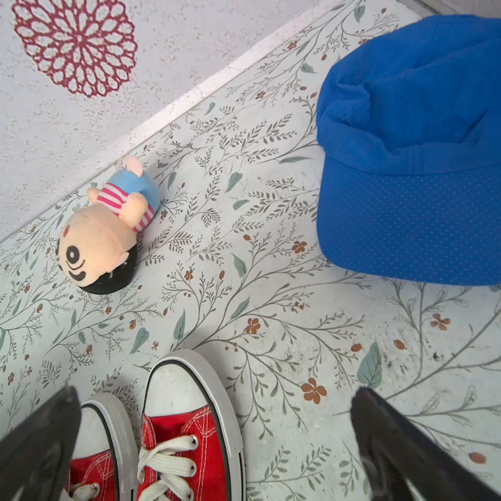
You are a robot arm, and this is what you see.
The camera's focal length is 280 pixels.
**Question:** To center the gripper on the shoe @ (191,466), go left or right?
**Answer:** Left for the shoe @ (191,466).

**Question:** Tell me how much farther the gripper must advance to line up with the shoe @ (191,466). Report lengths in inches.
**Answer:** It's 2.5 in.

**Question:** image from the wrist: is it up or down to get on the shoe @ (191,466)
**Answer:** Move the hand down.

